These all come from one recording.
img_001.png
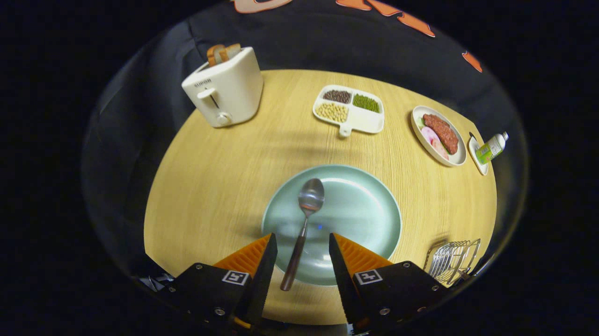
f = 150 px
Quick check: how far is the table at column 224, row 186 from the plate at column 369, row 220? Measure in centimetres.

Approximately 25.7 centimeters.

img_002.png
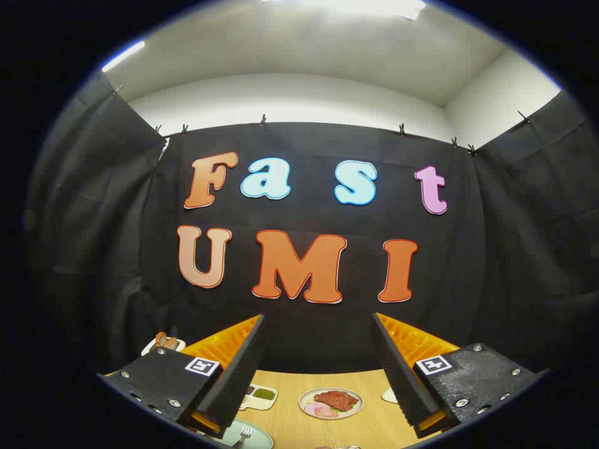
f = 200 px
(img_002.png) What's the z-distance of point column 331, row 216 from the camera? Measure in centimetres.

Somewhere near 84.2 centimeters.

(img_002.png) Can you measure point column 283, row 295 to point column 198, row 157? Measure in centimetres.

I get 96.8 centimeters.

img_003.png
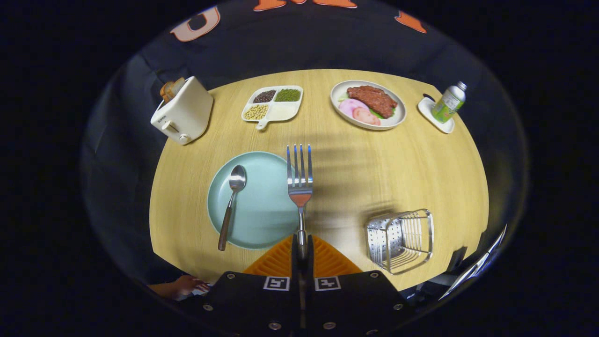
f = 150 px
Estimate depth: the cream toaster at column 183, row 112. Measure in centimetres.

Estimated at 27.3 centimeters.

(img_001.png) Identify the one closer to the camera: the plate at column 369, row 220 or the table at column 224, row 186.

The plate is nearer the lens.

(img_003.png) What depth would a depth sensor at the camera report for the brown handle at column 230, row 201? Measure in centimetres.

I'd estimate 26.8 centimeters.

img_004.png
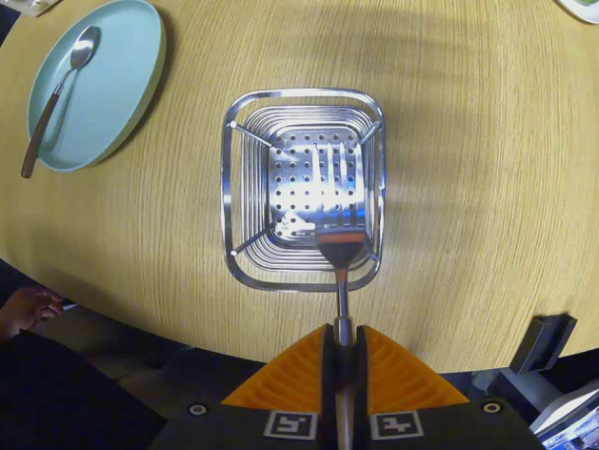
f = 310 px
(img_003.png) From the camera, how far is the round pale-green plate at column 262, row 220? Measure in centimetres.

Close to 27.3 centimeters.

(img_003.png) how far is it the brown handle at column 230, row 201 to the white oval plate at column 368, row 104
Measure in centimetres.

approx 40.5 centimeters

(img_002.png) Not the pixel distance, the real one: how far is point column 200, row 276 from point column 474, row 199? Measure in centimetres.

I'd say 143.9 centimeters.

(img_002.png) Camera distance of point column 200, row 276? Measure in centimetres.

I'd estimate 85.7 centimeters.

